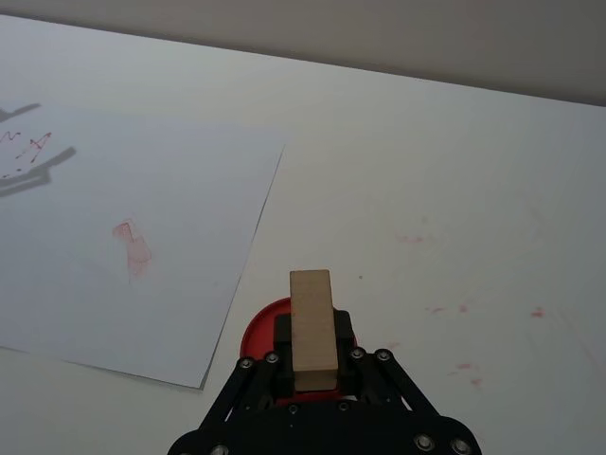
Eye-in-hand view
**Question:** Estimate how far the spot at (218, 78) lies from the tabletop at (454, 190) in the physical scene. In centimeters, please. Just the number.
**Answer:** 23.5

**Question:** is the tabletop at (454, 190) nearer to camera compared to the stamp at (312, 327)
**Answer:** No.

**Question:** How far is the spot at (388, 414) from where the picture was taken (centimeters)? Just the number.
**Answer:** 10.7

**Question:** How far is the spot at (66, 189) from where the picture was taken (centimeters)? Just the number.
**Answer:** 27.6

